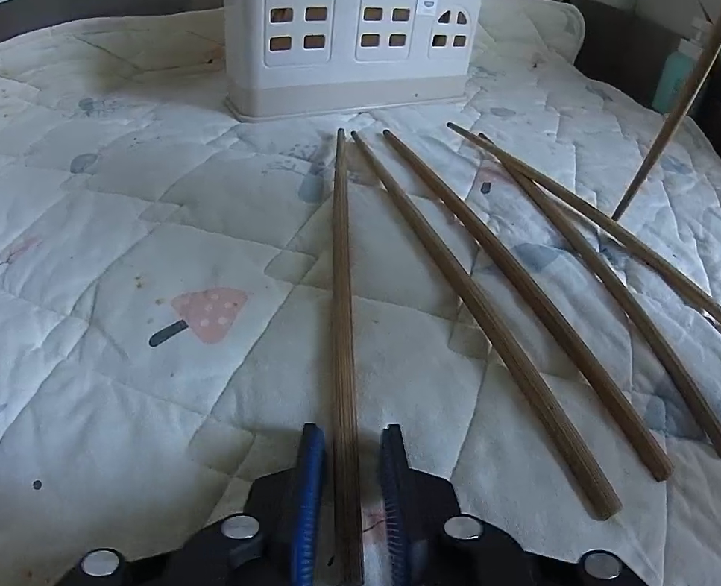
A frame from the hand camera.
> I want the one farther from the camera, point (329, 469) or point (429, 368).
Point (429, 368)
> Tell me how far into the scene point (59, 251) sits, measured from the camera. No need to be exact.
17 cm
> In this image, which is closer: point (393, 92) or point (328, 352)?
Point (328, 352)
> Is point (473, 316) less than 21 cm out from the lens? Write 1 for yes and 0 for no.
1
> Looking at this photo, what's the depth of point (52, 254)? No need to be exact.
17 cm
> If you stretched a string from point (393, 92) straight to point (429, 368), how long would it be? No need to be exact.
24 cm
